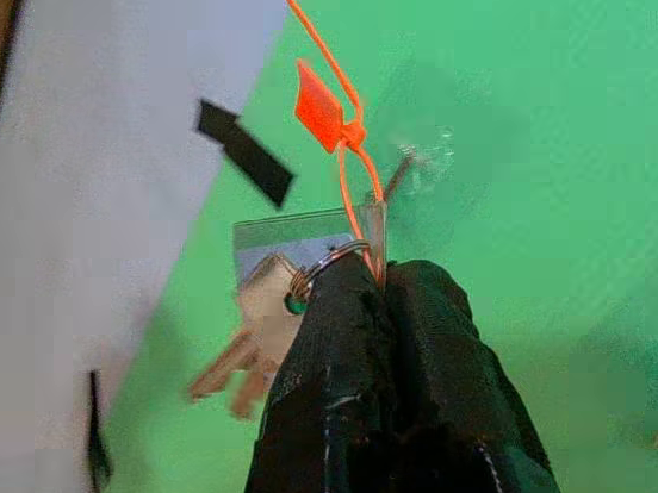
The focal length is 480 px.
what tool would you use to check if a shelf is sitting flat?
a spirit level
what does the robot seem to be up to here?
it seems to be moving a bunch of keys with its gripper.
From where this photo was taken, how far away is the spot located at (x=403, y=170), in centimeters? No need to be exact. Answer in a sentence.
In this image, the depth of the spot located at (x=403, y=170) is roughly 16 centimeters.
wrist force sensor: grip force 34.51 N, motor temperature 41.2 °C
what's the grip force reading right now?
the grip force is 34.51 N.
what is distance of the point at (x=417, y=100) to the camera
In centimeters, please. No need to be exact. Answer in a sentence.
In this image, the depth of the point at (x=417, y=100) is roughly 16 centimeters.
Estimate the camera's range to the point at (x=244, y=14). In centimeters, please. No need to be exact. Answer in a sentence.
Looking through the camera, the point at (x=244, y=14) is about 23 centimeters away.
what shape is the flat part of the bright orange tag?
roughly a four-sided diamond
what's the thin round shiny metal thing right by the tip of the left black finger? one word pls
ring
